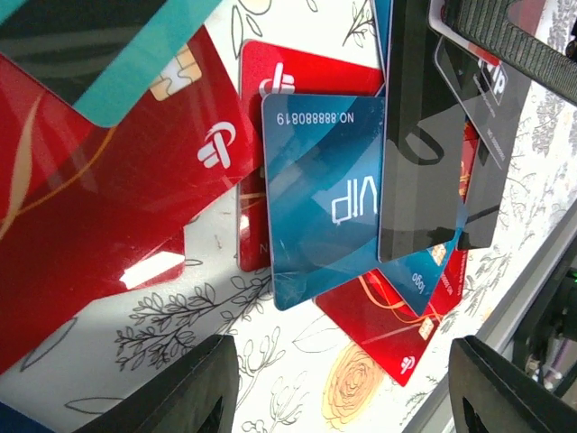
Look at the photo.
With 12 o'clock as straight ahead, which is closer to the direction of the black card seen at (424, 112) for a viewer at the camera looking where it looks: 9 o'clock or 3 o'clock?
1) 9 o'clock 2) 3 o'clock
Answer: 2
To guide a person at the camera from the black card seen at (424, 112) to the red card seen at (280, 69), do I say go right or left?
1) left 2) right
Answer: 1
